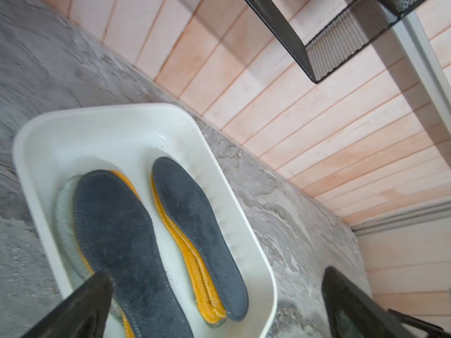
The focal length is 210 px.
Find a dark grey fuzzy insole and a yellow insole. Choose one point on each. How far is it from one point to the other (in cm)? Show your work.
Dark grey fuzzy insole: pixel (186, 203), depth ≈ 32.4 cm
Yellow insole: pixel (211, 308), depth ≈ 30.2 cm
Difference in the image plane ≈ 14.1 cm
Depth difference = 32.4 - 30.2 = 2.2 cm
Total distance = √(difference in the image plane² + depth difference²) = √(14.1² + 2.2²) = 14.3 cm
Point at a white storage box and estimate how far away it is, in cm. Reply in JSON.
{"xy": [68, 143], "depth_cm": 26.7}
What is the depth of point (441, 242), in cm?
64.9
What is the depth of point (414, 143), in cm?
53.8
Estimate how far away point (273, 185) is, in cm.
57.3
